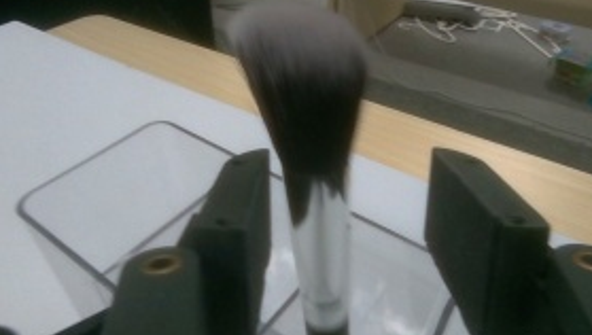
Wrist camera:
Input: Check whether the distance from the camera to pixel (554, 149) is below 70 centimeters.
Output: No
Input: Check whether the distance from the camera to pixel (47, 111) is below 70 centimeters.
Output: Yes
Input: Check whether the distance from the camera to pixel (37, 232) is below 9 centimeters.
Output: No
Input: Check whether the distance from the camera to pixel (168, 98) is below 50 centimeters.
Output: Yes
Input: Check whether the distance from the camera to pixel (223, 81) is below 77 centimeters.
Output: Yes
